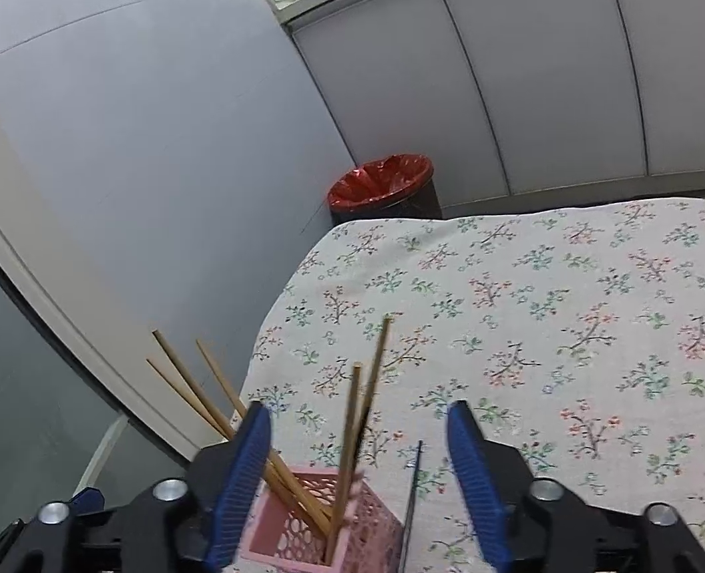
### The spot at (x=653, y=62) or the spot at (x=60, y=485), farther from camera?
spot at (x=653, y=62)

### Is the distance from the camera to the spot at (x=364, y=516) smaller than the distance from the camera to the spot at (x=323, y=161)? Yes or no?
Yes.

### Guess how far the spot at (x=360, y=175) is from the lens. (Unit: cm) A rough figure will do.
103

### Checking: how far is the spot at (x=60, y=485) from the spot at (x=524, y=242), in cm? A rough figure will do.
60

